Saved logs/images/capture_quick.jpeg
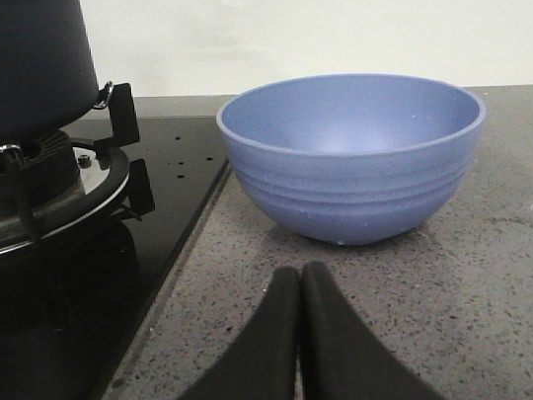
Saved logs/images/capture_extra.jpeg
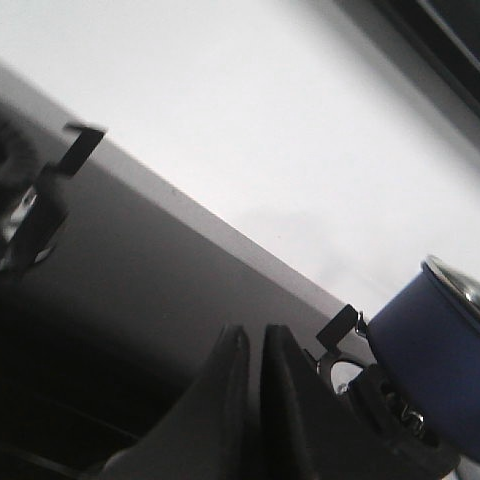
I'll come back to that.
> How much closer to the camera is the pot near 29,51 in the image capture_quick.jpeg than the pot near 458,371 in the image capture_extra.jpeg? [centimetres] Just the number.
9.1
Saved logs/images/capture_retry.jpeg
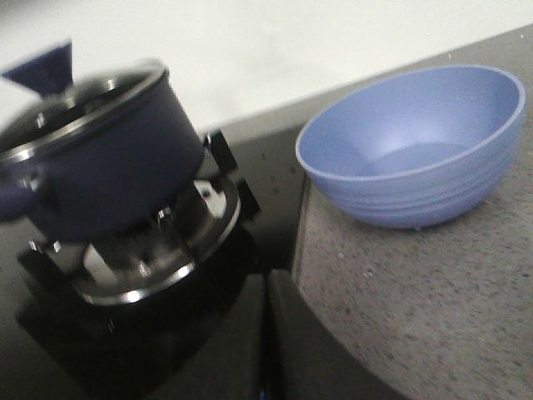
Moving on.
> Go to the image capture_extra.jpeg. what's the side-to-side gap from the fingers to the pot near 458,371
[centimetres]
right 14.7
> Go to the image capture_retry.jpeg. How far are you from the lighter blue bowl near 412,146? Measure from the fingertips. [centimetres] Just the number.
26.7
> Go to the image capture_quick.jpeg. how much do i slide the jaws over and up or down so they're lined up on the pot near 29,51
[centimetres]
left 14.8, then up 3.7
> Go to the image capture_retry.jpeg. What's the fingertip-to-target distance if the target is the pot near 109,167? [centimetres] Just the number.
21.6
